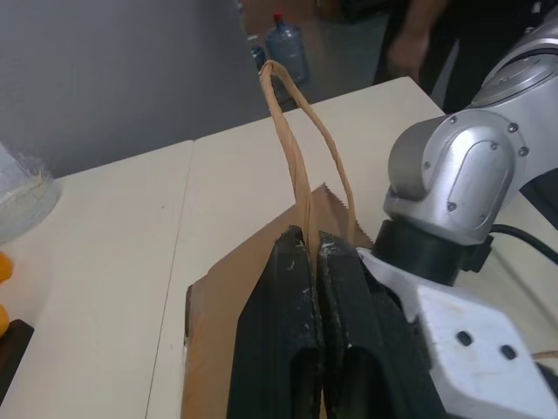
**Question:** Check if the spot at pixel <275, 261> is closer to camera than the spot at pixel <445, 257>.
[A] Yes
[B] No
**Answer:** [A] Yes

**Question:** Is the spot at pixel <180, 165> farther from the camera than the spot at pixel <480, 194>, or is it the other way around?
[A] the spot at pixel <180, 165>
[B] the spot at pixel <480, 194>
**Answer:** [A] the spot at pixel <180, 165>

**Question:** I'm trying to tell which is farther from the camera, the spot at pixel <187, 326> or the spot at pixel <319, 236>.
[A] the spot at pixel <187, 326>
[B] the spot at pixel <319, 236>
**Answer:** [A] the spot at pixel <187, 326>

